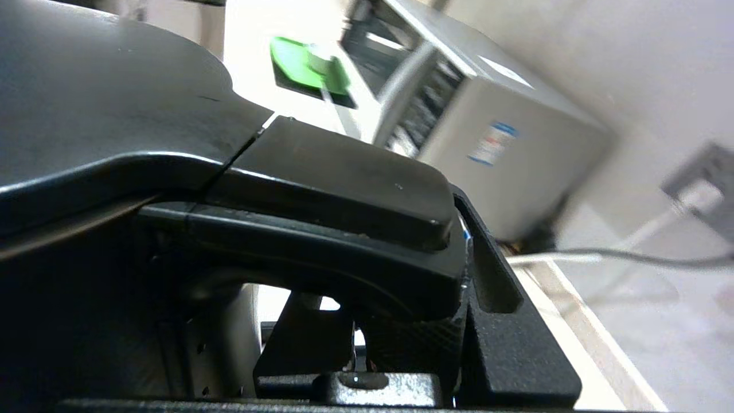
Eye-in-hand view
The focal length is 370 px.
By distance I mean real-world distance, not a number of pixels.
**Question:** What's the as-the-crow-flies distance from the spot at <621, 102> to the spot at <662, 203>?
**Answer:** 18.6 centimetres

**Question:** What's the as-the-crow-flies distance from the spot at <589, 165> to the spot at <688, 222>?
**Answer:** 17.0 centimetres

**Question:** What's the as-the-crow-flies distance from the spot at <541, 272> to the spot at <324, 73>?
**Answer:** 71.9 centimetres

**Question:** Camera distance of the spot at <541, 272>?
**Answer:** 74.8 centimetres

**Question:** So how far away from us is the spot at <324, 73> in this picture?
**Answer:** 98.2 centimetres

